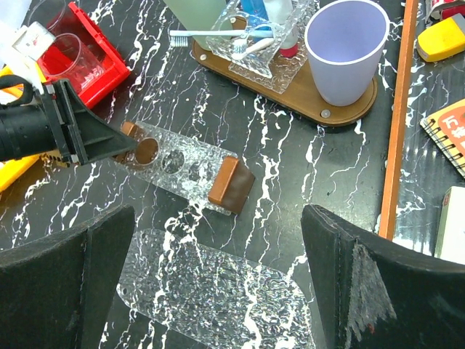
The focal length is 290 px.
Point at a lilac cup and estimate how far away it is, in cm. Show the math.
Pixel: (346, 34)
Edge pixels: (305, 36), (378, 62)
Size in pixels = √((378 − 305)² + (62 − 36)²) = 77 px
Real size ≈ 7.7 cm
Depth = focal length × real size / size in pixels = 290 × 7.7 / 77 = 29.0 cm
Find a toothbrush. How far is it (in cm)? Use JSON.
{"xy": [267, 41], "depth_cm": 34.6}
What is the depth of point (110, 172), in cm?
49.1
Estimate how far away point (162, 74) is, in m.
0.516
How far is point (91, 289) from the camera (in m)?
0.100
